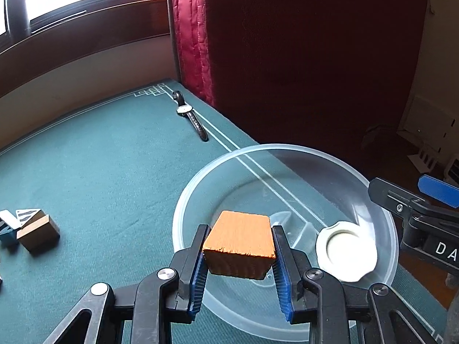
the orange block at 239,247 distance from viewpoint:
0.092 meters.
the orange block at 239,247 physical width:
0.031 meters.
